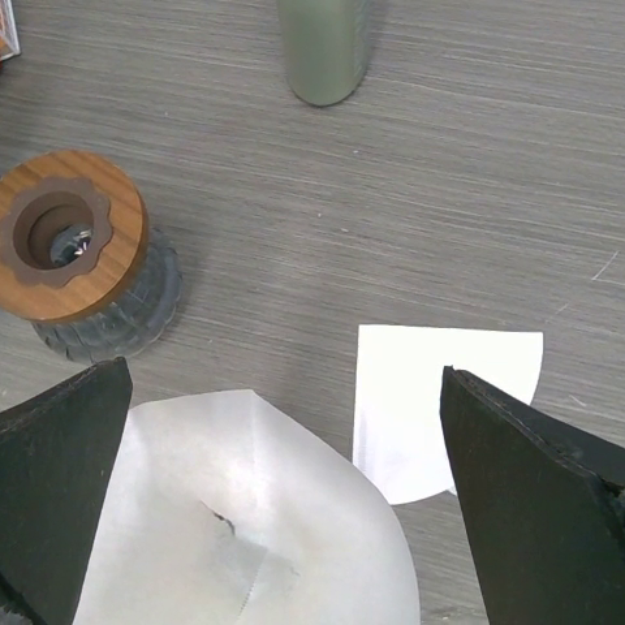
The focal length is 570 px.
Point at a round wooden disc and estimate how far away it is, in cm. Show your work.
Location: (42, 302)
Endpoints: (20, 317), (100, 156)
Size in the image = √((100 − 20)² + (317 − 156)²) = 180 px
Actual size ≈ 9.9 cm
Depth = focal length × actual size / size in the image = 570 × 9.9 / 180 = 31.4 cm
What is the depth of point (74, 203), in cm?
31.6
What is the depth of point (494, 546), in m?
0.112
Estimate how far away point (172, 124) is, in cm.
44.6
